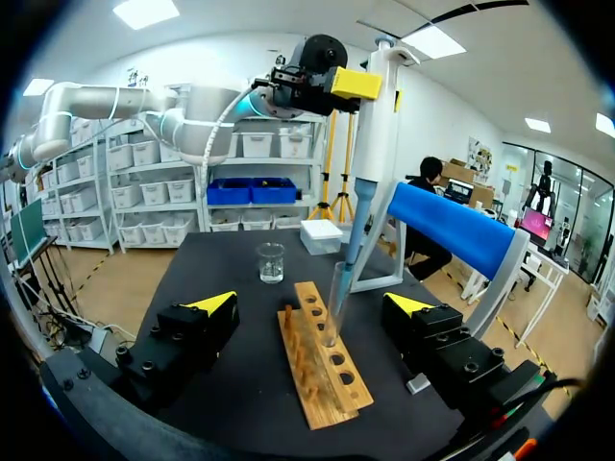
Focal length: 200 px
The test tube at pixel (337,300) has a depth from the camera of 20.3 centimetres.
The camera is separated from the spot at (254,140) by 166.1 centimetres.
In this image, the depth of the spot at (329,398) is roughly 20.7 centimetres.
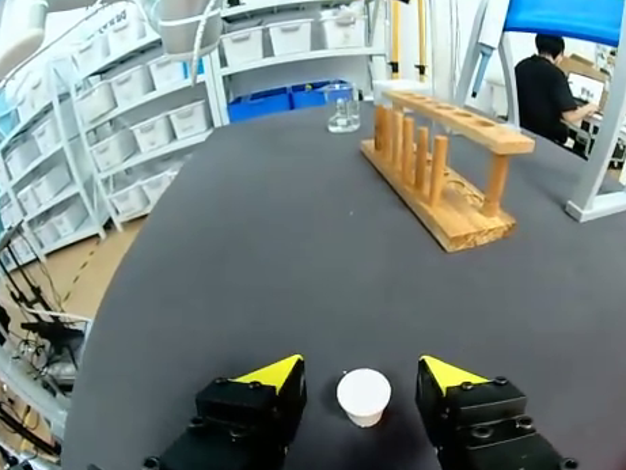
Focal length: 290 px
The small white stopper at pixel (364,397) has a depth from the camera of 9.9 centimetres.
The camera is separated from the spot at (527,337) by 12.3 centimetres.
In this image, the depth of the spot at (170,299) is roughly 20.5 centimetres.
